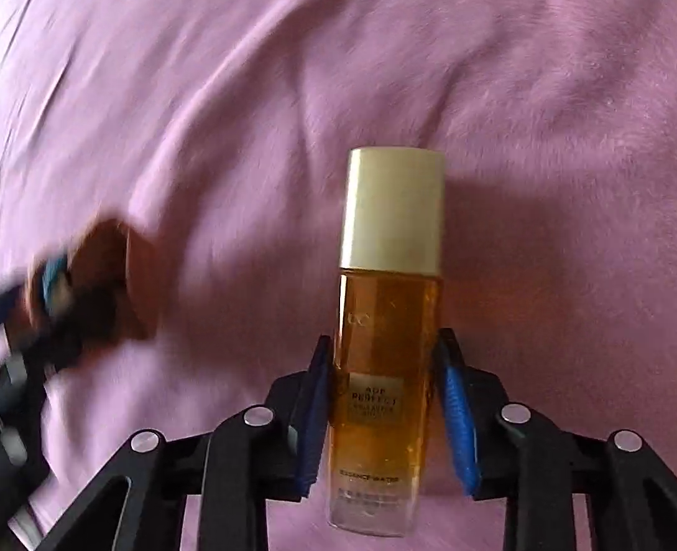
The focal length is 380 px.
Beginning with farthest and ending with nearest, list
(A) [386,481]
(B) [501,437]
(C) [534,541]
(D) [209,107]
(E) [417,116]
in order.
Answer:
(D) [209,107]
(E) [417,116]
(A) [386,481]
(B) [501,437]
(C) [534,541]

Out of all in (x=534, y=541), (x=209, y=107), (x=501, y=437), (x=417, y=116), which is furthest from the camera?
(x=209, y=107)

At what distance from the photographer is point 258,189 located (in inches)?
5.52

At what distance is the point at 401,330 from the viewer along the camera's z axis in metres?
0.100

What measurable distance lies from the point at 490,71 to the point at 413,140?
0.038 metres

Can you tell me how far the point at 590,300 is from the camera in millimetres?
107

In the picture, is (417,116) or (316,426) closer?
(316,426)

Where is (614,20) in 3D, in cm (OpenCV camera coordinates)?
(10.2, -9.5, 9.1)

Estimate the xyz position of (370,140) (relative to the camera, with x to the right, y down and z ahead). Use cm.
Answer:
(1.1, -4.7, 12.6)

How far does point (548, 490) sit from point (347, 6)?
0.165m

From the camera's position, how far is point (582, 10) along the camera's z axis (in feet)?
0.312

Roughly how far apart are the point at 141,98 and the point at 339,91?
10.7 centimetres

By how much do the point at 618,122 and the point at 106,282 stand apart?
0.622 ft

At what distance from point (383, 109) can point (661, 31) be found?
121mm

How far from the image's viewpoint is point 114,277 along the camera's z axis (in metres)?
0.125

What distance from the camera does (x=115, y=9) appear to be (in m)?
0.170

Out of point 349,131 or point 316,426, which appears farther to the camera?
point 349,131

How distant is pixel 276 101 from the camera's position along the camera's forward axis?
136 mm

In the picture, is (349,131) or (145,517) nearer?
(145,517)

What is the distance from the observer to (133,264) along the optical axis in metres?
0.131

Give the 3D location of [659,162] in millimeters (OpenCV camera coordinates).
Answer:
(110, -38, 93)

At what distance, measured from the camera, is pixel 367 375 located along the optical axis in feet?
0.331

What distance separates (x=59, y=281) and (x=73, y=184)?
0.105 metres
